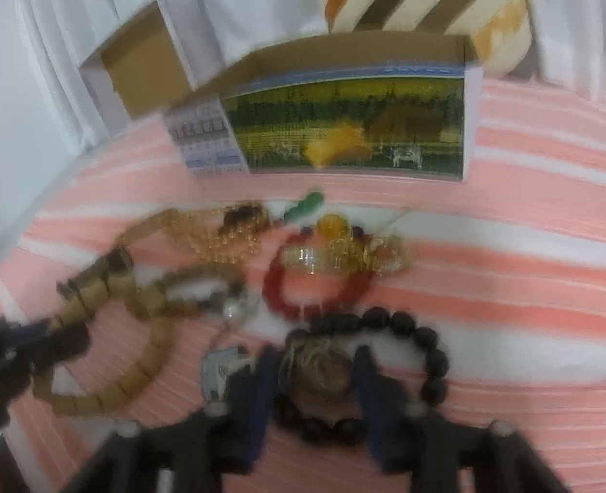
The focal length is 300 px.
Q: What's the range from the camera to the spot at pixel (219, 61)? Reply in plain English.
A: Roughly 60.1 cm.
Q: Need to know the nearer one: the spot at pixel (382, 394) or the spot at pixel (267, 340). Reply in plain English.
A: Pretty sure it's the spot at pixel (382, 394).
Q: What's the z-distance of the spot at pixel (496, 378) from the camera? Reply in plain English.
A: About 9.7 cm from the camera.
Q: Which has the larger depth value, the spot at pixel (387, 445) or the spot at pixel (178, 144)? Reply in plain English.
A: That would be the spot at pixel (178, 144).
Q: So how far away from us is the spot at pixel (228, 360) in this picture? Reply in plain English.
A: That's 12.7 cm.
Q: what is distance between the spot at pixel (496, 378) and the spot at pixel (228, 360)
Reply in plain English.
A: Best guess: 12.1 cm.
